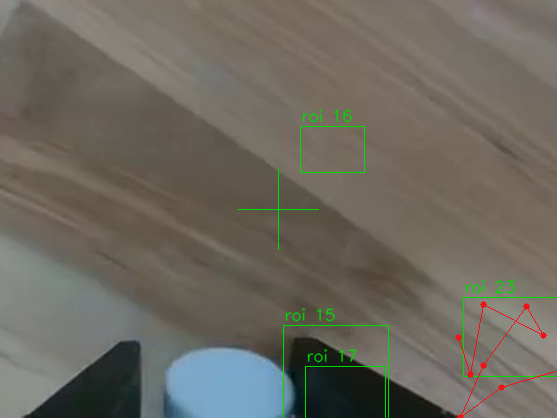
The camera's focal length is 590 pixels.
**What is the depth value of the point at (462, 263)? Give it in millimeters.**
Around 107 mm.

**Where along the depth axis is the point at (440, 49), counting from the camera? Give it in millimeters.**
Somewhere near 95 mm.

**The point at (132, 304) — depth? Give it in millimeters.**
Roughly 106 mm.

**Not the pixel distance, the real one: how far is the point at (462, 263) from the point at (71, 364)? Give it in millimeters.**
That's roughly 75 mm.

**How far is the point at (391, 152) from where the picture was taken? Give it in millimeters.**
The camera is 100 mm from the point at (391, 152).

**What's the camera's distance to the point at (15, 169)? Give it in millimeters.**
About 96 mm.

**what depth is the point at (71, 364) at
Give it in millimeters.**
That's 109 mm.

